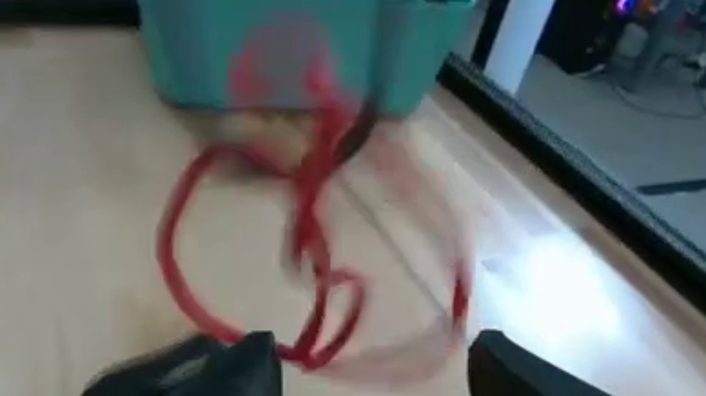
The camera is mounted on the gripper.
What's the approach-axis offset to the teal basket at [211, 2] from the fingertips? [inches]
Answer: roughly 9.1 in
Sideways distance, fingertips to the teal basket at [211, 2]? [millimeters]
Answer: left 70 mm
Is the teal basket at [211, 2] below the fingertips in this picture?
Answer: no
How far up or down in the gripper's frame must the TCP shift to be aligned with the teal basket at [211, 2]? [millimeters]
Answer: up 74 mm
